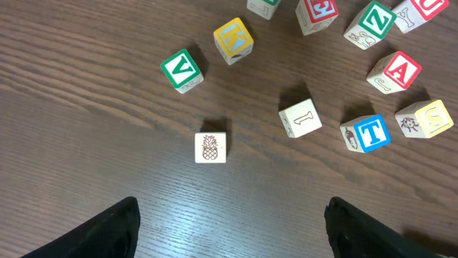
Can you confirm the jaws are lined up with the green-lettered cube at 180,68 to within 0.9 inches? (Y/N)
N

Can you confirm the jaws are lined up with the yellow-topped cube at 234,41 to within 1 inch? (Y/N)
N

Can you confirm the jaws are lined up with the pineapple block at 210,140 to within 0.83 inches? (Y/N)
N

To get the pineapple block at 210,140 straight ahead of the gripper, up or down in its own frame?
down

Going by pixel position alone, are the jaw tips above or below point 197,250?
above

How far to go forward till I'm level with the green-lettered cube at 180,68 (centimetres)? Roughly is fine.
~16 centimetres

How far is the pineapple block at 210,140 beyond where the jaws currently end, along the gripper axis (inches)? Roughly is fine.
~5 inches

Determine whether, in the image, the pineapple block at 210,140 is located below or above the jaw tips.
above

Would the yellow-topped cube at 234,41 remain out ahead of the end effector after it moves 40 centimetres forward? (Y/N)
N

